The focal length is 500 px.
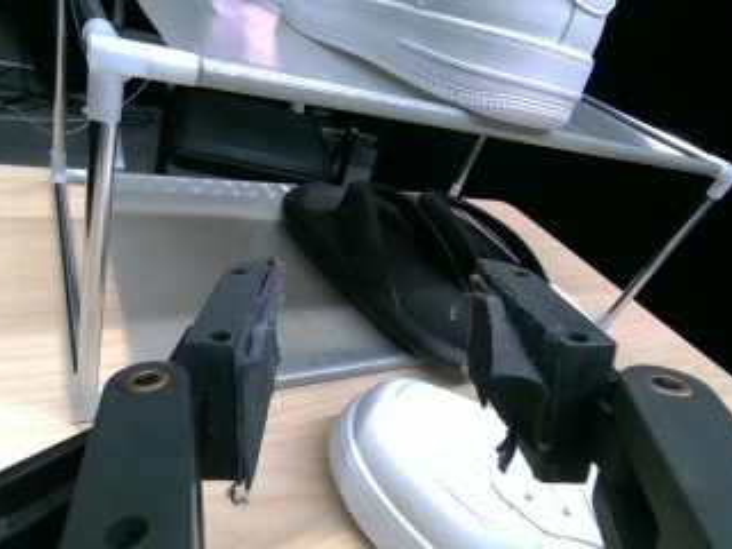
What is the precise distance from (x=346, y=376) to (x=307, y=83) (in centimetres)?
20.9

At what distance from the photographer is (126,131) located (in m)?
1.877

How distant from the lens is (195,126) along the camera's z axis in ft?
3.742

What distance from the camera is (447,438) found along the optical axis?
0.834ft

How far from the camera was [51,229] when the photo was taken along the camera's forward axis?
36.3 centimetres

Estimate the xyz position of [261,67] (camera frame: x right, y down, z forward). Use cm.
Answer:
(-4.2, -8.2, 19.4)

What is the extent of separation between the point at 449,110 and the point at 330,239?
21.1 centimetres

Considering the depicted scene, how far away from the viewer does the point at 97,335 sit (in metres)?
0.225

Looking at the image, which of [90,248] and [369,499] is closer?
[90,248]

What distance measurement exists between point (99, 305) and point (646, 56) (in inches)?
46.72

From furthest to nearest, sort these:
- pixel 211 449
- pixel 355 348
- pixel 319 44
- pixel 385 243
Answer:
pixel 385 243 → pixel 355 348 → pixel 319 44 → pixel 211 449

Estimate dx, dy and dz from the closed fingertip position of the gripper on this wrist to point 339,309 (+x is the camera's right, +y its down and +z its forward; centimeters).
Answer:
(-2.3, 2.1, 28.3)

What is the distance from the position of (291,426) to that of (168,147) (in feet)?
3.168

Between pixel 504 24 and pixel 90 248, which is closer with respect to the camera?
pixel 90 248

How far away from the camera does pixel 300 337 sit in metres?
0.356

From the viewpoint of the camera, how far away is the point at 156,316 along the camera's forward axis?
1.058 ft

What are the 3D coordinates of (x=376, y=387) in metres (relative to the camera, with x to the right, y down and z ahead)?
(0.005, 0.063, 0.279)

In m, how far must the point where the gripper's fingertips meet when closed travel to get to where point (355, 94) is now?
0.130

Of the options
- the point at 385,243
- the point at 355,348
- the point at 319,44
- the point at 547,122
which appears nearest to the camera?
the point at 547,122

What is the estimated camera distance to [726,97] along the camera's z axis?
0.952 meters

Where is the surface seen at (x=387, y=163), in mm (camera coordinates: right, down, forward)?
(71, -379, 1706)

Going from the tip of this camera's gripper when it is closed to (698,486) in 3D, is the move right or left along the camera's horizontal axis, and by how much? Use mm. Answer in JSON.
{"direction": "right", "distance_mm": 33}

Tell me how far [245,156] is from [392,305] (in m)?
0.858

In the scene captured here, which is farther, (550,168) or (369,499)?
(550,168)

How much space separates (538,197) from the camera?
4.069 ft

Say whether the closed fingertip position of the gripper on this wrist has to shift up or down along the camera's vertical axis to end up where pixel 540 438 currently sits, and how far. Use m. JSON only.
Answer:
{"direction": "down", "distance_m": 0.018}

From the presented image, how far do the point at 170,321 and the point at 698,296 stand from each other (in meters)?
1.018
